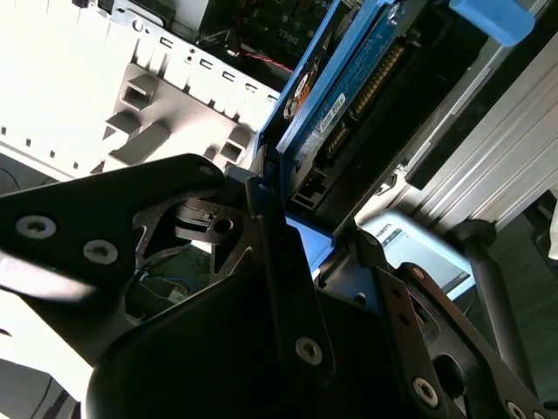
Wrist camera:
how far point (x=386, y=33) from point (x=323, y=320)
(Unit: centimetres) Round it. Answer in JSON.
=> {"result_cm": 9}
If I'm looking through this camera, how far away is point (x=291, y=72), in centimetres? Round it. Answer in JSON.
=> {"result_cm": 31}
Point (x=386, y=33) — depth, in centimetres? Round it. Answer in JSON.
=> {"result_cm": 11}
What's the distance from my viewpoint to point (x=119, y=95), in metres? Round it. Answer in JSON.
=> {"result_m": 0.49}
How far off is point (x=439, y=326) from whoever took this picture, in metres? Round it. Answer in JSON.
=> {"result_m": 0.10}
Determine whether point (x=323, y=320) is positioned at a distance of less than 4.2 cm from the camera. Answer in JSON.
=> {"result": false}
